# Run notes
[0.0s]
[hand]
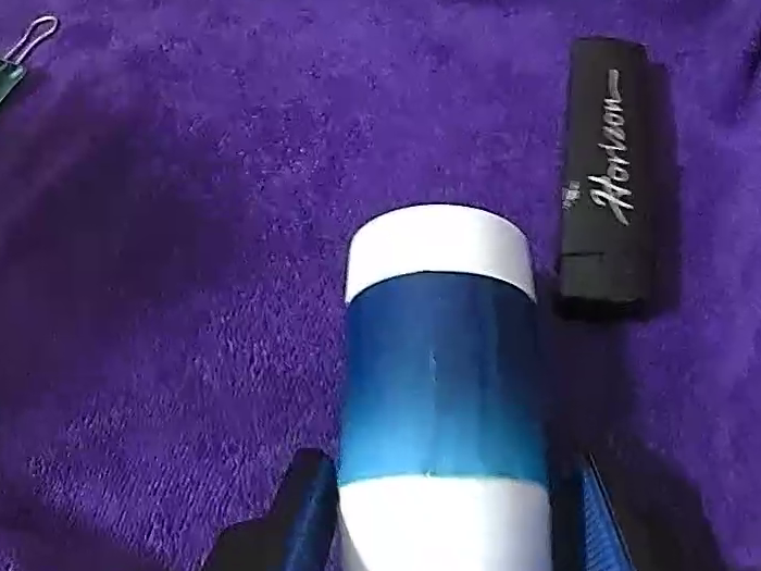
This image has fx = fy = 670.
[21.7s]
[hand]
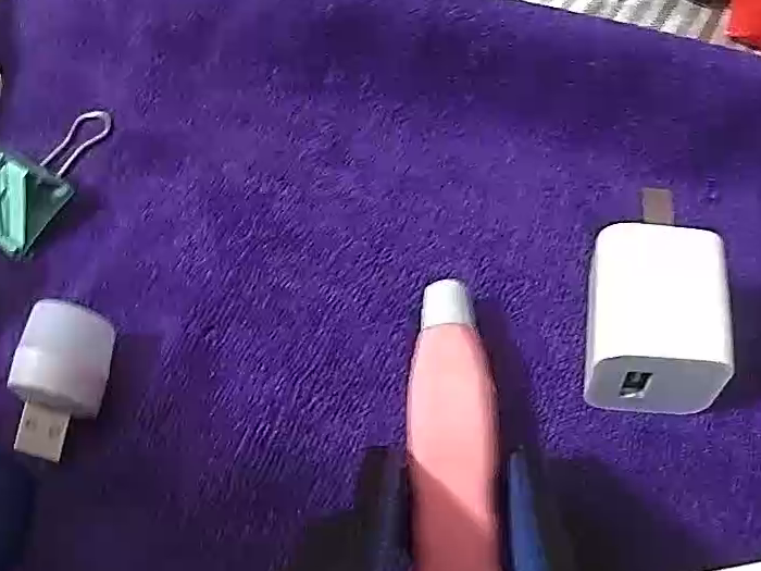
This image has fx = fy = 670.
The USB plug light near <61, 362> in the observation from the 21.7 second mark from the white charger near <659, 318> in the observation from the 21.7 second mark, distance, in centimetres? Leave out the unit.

12.2

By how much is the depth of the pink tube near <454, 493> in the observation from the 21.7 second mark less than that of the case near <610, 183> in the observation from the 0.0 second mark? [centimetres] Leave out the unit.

3.0

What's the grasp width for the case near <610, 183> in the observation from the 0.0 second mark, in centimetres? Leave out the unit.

2.0

